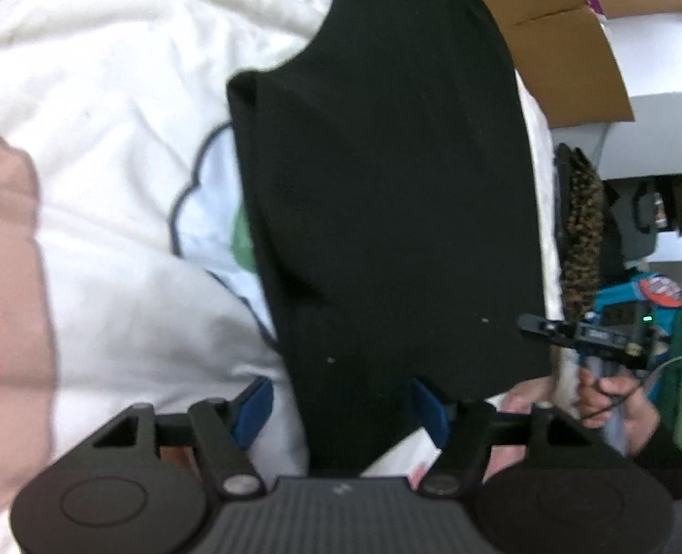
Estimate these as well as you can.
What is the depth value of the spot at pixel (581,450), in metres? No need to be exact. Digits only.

0.06

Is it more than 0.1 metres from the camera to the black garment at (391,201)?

Yes.

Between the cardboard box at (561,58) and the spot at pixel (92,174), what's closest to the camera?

spot at pixel (92,174)

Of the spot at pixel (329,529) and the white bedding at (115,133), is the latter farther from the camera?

Yes.

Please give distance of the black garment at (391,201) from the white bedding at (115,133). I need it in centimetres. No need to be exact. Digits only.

15

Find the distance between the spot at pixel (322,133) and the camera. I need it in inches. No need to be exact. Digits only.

6

